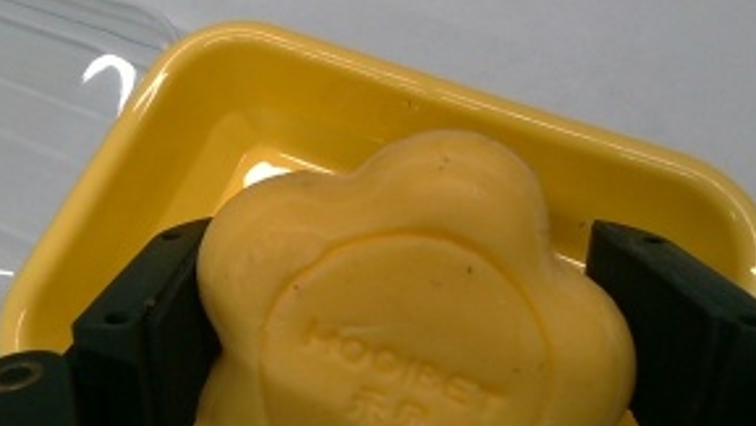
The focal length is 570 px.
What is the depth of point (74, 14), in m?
0.177
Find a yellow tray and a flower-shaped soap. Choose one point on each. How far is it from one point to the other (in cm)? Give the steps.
Yellow tray: pixel (257, 100), depth ~ 13.6 cm
Flower-shaped soap: pixel (422, 367), depth ~ 7.2 cm
Offset in the image plane ~ 5.8 cm
Depth offset = 13.6 - 7.2 = 6.4 cm
Total distance = sqrt(offset in the image plane**2 + depth offset**2) = sqrt(5.8**2 + 6.4**2) = 8.6 cm
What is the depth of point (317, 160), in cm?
14.2
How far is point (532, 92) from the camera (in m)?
0.155
